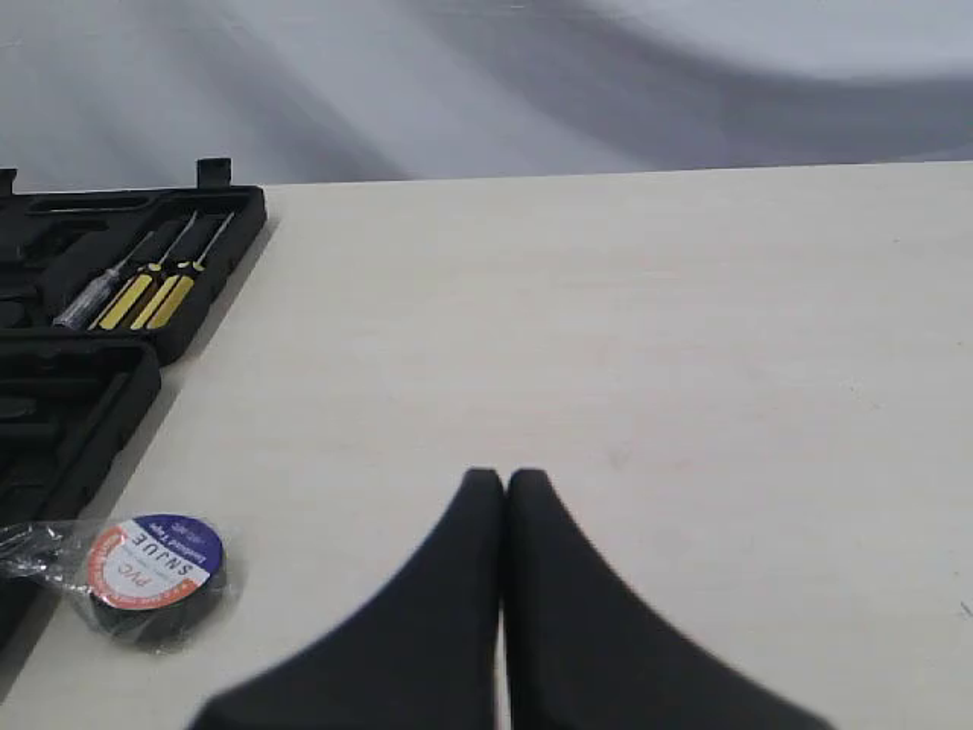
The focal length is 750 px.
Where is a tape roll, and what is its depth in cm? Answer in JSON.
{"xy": [157, 574], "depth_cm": 31.6}
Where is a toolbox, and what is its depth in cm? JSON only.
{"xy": [113, 277], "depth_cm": 49.9}
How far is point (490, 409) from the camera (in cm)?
41.2
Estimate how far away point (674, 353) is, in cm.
44.7
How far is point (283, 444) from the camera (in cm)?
39.7
